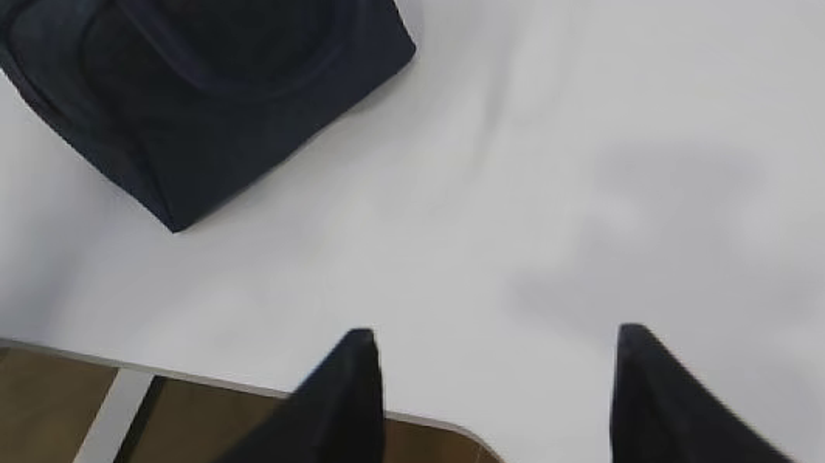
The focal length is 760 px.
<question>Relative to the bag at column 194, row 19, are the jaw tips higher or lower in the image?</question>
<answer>lower</answer>
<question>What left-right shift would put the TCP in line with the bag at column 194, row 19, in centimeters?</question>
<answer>left 15.9 cm</answer>
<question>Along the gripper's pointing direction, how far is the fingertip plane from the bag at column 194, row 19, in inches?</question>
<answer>approx. 13.3 in</answer>
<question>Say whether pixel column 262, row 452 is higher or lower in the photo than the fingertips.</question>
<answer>lower</answer>
